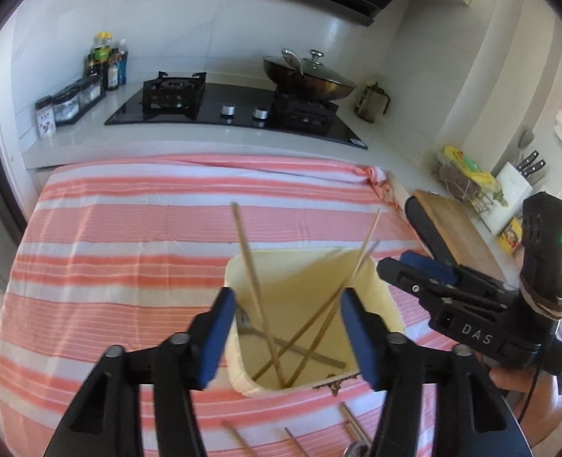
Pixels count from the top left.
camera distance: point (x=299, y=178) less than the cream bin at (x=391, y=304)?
no
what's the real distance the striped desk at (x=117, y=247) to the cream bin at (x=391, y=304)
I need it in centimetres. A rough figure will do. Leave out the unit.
38
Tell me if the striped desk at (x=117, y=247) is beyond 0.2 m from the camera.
yes
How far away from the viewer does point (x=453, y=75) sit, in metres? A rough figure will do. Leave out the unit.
0.52
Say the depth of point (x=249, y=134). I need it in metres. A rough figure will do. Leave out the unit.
0.52
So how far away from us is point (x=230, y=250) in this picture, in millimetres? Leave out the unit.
353
